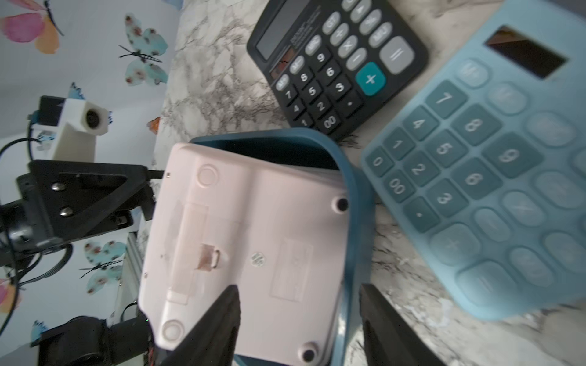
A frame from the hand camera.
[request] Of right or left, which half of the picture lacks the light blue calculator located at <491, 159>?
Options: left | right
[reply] left
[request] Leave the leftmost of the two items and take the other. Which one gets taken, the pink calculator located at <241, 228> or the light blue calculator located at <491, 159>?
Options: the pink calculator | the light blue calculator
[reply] the light blue calculator
